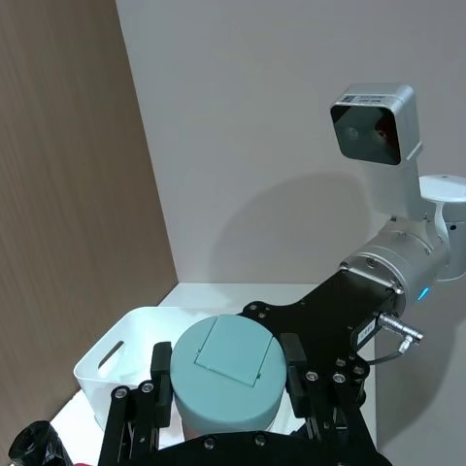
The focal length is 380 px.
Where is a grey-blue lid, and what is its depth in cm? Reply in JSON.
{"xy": [227, 361], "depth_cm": 16.7}
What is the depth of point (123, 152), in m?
0.833
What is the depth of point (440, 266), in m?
0.293
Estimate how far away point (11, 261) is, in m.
0.572
